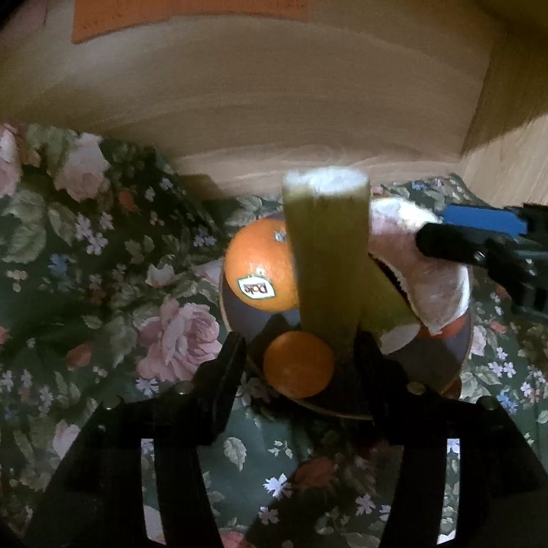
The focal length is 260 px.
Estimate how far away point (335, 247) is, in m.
0.08
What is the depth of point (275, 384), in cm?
10.6
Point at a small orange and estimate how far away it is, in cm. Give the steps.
Location: (296, 360)
Opposite edges: (263, 364), (334, 364)
Span in the image = 334 - 263 = 71 px
Actual span ≈ 3.2 cm
Distance from the camera = focal length · actual span / span in the image = 260 · 3.2 / 71 = 11.7 cm
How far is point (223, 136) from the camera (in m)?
0.20
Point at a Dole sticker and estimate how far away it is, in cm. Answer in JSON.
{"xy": [257, 288], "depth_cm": 13.4}
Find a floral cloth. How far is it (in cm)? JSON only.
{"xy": [90, 256], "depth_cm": 12.2}
